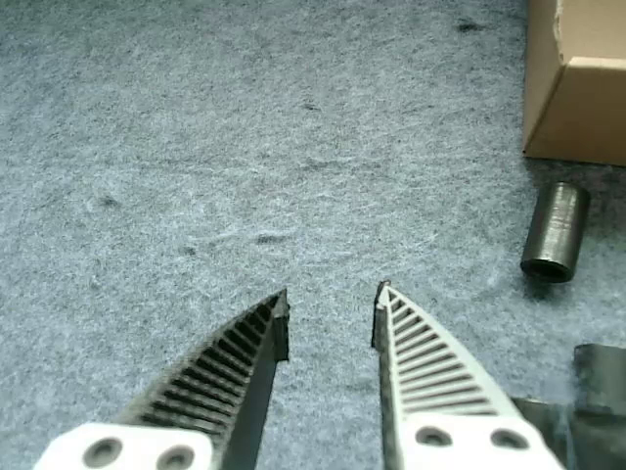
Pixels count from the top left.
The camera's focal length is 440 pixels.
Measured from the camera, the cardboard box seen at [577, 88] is 14.7cm away.
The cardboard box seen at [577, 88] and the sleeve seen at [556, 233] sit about 4.9cm from each other.
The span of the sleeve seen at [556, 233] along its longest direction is 3.5cm.
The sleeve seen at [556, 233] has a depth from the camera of 15.8cm.
